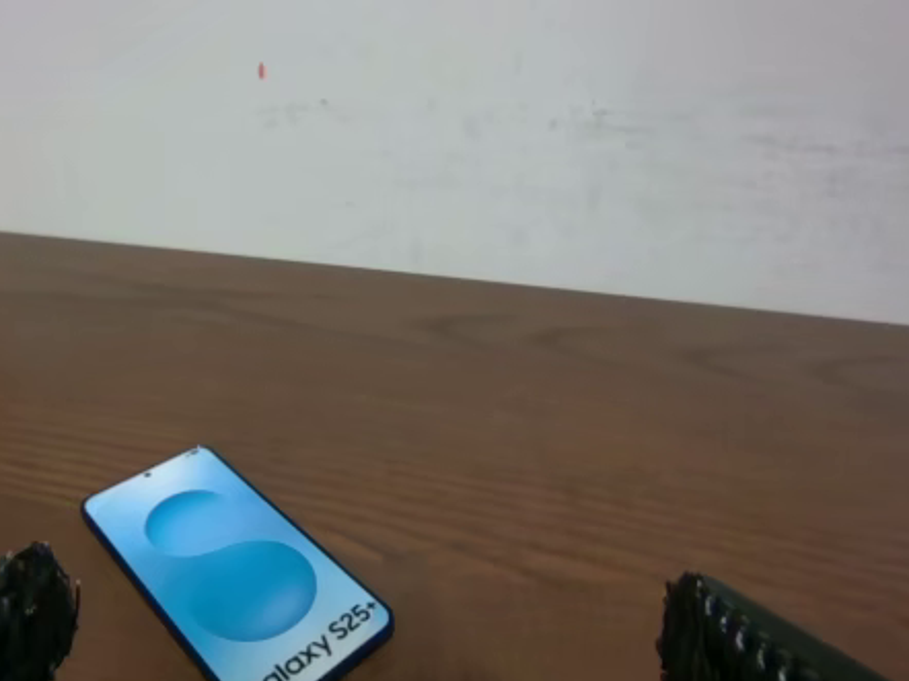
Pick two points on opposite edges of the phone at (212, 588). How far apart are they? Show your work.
Real size ≈ 7.4 cm
Endpoints: (166, 626), (293, 524)
Size in pixels = √((293 - 166)² + (626 - 524)²) = 163 px
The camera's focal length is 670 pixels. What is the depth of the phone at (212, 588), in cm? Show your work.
Depth = focal length · real size / size in pixels = 670 · 7.4 / 163 = 30.4 cm
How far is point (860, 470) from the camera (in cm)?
38.6
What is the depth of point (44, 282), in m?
0.560
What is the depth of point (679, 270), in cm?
57.1
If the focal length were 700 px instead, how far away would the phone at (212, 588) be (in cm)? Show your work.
Depth = focal length · real size / size in pixels = 700 · 7.4 / 163 = 31.8 cm
